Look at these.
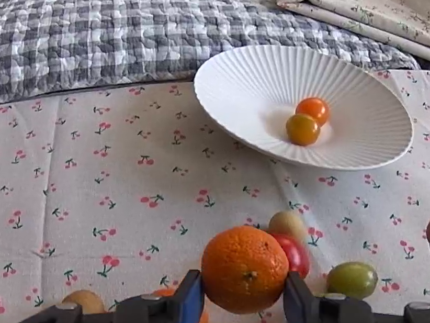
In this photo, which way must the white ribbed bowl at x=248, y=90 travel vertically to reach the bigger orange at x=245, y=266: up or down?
down
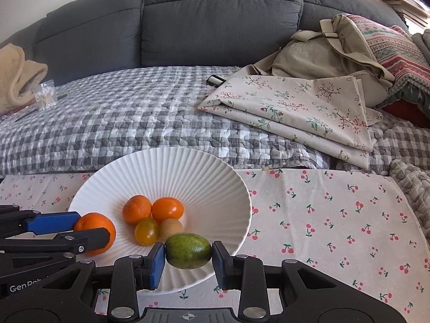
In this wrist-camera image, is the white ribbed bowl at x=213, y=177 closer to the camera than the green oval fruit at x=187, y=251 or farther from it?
farther
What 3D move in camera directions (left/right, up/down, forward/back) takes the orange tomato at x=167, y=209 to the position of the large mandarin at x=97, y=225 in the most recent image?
left: 5.9 cm, then down: 1.1 cm, then back: 6.4 cm
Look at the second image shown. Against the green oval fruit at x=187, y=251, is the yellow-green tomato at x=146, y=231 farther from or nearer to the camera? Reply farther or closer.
farther
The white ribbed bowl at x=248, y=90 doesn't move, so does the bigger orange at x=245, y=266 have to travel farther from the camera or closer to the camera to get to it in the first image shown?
farther
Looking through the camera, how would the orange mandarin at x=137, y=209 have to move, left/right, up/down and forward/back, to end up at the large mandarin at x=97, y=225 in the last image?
left: 2.5 cm, then down: 1.1 cm, then back: 6.0 cm
